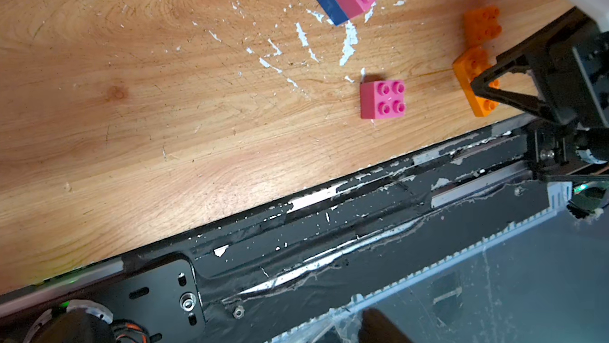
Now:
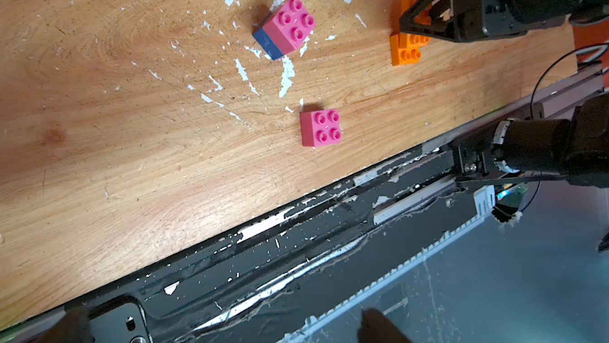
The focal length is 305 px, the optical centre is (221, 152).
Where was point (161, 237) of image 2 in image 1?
[214, 200]
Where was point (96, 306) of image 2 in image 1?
[150, 260]
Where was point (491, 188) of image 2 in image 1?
[568, 181]
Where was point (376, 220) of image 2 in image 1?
[434, 203]
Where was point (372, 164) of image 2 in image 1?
[434, 142]
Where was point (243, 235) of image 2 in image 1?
[293, 206]
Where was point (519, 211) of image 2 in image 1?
[600, 208]
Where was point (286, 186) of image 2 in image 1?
[340, 159]
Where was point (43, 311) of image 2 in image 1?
[103, 258]
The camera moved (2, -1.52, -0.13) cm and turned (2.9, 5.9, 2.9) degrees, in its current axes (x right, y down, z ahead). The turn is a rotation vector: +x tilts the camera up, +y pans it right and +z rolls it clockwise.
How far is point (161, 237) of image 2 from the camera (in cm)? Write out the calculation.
Match in image 1: (214, 200)
Lens distortion: small
Corrected for the turn = (214, 200) rotated by (-2.9, -5.9, -2.9) degrees = (185, 217)
Shift in x = 185 - 161 = 24 px
Pixels from centre = 185 - 221 = -36 px
Depth = (focal length * move right - pixels from centre * move ahead) / shift = (305 * 2 - (-36) * (-0.13)) / 24 = (610 - 4.68) / 24 = 605.32 / 24 = 25.2 cm
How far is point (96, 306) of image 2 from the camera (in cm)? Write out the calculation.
Match in image 1: (150, 260)
Lens distortion: small, but non-square pixels can throw off triangulation
Depth by eye ≈ 24.2 cm
